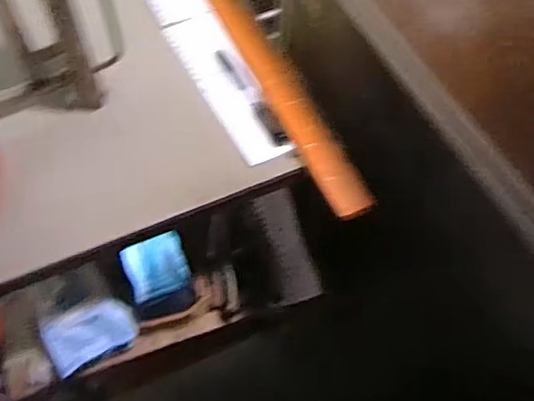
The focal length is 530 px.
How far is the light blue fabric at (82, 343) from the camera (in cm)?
59.9
